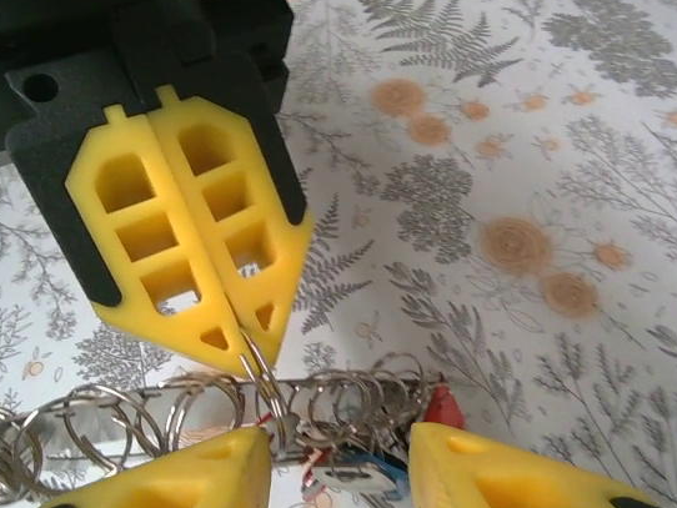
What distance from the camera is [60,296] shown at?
0.288 metres

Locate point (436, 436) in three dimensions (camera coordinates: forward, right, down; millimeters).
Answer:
(82, 17, 31)

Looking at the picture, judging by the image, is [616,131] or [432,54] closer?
[616,131]

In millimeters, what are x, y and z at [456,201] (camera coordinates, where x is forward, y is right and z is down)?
(310, 75, -33)

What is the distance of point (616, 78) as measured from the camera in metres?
0.364

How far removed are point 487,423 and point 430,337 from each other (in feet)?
0.168

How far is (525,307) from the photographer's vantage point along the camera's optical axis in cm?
26.8

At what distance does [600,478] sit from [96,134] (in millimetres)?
107

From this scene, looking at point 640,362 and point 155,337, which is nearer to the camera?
point 155,337

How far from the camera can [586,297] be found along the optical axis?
26.9cm

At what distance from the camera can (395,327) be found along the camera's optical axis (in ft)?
0.871

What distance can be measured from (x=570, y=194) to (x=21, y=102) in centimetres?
29.7

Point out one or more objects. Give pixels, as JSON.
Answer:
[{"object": "keyring", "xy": [259, 370]}, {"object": "hanging keys", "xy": [361, 467]}]

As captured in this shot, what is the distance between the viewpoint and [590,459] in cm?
22.4

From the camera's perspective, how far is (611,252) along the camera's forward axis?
28.3 centimetres

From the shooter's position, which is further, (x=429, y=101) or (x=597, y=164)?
(x=429, y=101)

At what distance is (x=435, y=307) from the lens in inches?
10.66

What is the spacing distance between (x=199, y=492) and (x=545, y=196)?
0.291 m
